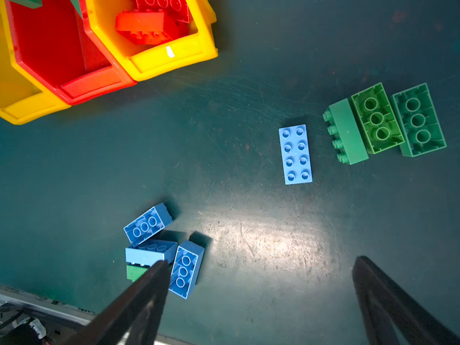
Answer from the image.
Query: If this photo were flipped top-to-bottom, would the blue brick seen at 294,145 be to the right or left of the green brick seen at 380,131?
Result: left
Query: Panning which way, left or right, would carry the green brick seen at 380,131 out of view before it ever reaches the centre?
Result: left
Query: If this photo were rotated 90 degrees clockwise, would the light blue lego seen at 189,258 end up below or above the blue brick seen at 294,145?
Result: above
